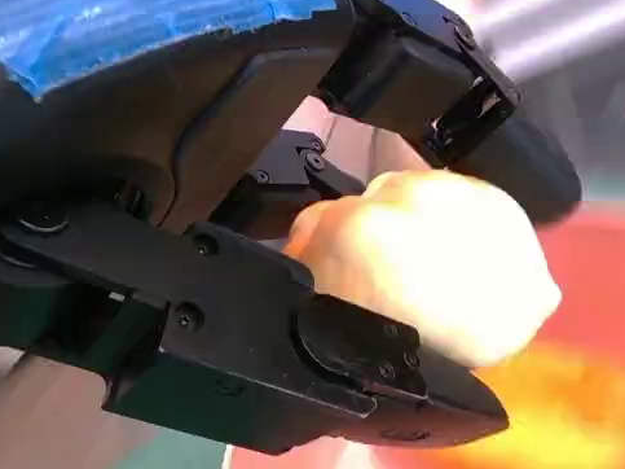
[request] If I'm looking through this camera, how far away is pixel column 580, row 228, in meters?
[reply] It's roughly 0.218 meters from the lens.
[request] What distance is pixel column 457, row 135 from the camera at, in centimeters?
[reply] Depth: 12.8 centimeters.
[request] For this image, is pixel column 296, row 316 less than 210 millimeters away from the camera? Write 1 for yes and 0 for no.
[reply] 1
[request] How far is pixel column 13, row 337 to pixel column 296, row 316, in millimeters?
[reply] Best guess: 43 millimeters.
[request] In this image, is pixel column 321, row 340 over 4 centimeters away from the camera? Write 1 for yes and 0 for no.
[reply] 1
